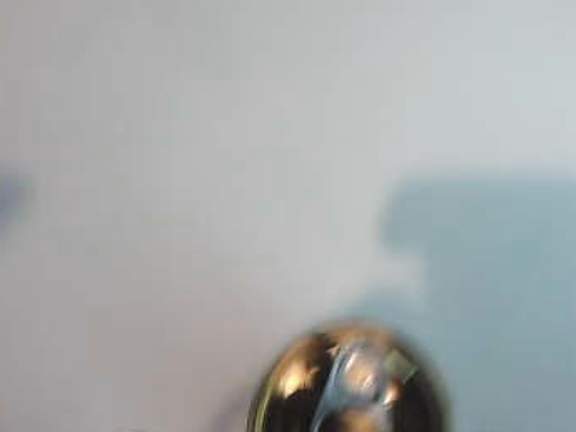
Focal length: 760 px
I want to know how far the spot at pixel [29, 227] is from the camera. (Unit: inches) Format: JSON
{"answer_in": 11.9}
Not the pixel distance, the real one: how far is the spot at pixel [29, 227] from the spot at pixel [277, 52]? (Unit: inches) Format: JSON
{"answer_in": 4.5}
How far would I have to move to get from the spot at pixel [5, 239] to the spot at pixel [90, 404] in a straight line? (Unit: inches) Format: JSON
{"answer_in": 2.8}
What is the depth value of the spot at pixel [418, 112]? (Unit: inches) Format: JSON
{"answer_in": 10.6}
